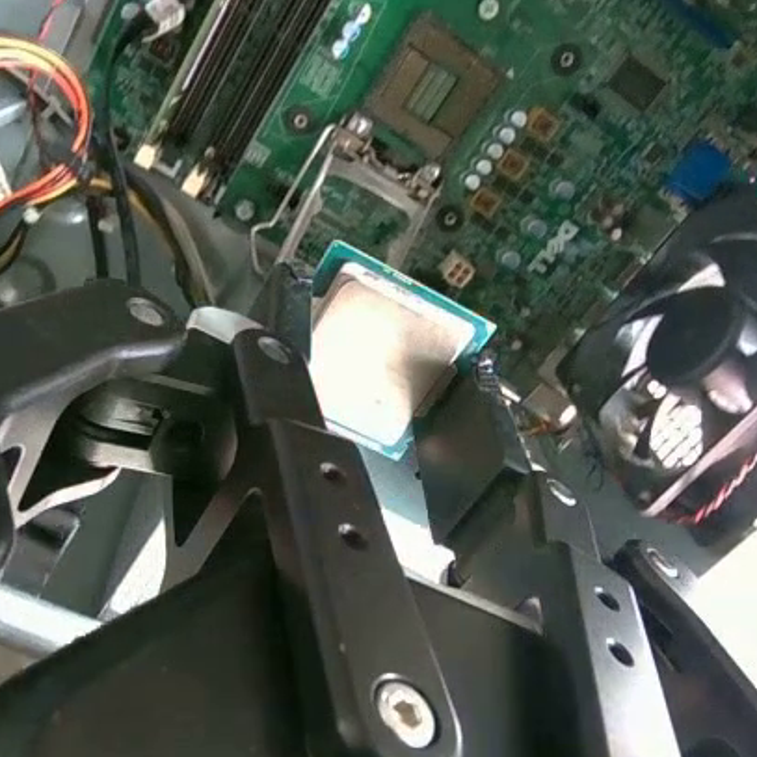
In the real world, how wide is the socket?
about 0.040 m

What's the spatial distance between the socket @ [432, 80] and the cpu @ [385, 359]?
about 0.181 m

